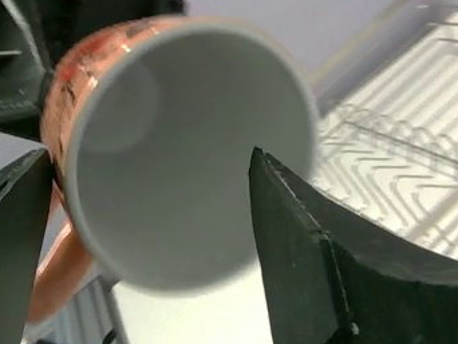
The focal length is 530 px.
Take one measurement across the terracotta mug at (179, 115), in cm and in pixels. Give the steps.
Real size ≈ 7.7 cm
Endpoints: (169, 292), (186, 17)
Apparent size = √((186 - 169)² + (292 - 17)²) = 276 px
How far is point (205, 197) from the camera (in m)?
0.18
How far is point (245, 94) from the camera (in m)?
0.17
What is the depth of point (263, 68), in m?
0.16
